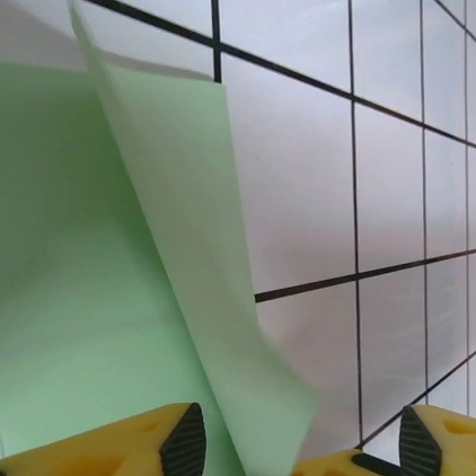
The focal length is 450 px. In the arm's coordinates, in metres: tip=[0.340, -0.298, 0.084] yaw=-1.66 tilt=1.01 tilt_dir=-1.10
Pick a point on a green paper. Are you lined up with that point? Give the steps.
Green paper: at (84, 343)
Spot straight below the gripper: (108, 373)
Gap right in the picture ≈ -0.008 m
Gap up in the picture ≈ 0.010 m
Picture right, in the arm's axes = (cos(yaw), sin(yaw)) = (cos(-1.66), sin(-1.66)) = (-0.089, -0.996)
Picture up, in the arm's axes = (-sin(yaw), cos(yaw)) = (0.996, -0.089)
Move = gap right · picture right + gap up · picture up = -0.008 · (-0.089, -0.996) + 0.010 · (0.996, -0.089) = (0.011, 0.007) m
Target = tip + move = (0.340, -0.298) + (0.011, 0.007) = (0.351, -0.291) m
Length of the move = √(0.011² + 0.007²) = 0.013 m
Lined up (within 0.02 m)? 0.013 < 0.02, so yes
